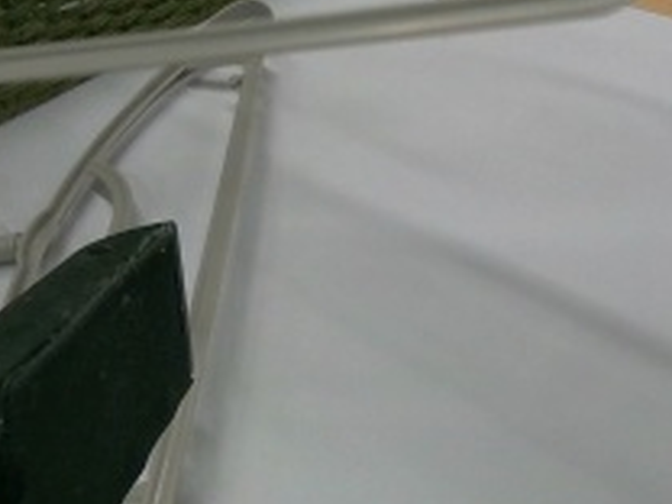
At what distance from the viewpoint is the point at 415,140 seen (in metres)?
0.378

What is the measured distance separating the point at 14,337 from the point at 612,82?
381mm

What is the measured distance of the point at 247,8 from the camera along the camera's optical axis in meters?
0.527

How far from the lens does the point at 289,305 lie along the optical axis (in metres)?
0.311

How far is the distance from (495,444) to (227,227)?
0.167 m

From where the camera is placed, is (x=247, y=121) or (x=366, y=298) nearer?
(x=366, y=298)

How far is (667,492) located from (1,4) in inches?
17.06

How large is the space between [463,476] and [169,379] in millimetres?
171

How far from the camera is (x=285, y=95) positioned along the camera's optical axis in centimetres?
43.4

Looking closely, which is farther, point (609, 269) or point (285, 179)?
point (285, 179)

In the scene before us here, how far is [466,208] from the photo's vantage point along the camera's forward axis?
0.334 meters

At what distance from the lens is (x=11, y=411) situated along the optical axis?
0.215 ft

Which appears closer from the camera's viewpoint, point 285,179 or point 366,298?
point 366,298

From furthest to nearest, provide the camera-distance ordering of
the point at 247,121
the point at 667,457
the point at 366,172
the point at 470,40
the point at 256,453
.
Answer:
the point at 470,40, the point at 247,121, the point at 366,172, the point at 256,453, the point at 667,457

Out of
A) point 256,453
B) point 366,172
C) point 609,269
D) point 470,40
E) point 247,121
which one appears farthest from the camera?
point 470,40

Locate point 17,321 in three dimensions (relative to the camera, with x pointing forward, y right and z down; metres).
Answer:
(0.075, -0.031, 0.007)

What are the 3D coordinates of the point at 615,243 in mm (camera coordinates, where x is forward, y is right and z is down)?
(299, 124, -3)

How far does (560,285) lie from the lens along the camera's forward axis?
289 mm

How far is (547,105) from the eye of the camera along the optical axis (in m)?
0.381

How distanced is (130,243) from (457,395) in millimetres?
194

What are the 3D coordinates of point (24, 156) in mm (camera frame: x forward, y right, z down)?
(432, -178, -56)

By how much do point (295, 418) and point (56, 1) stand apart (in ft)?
1.069

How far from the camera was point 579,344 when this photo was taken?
10.51 inches
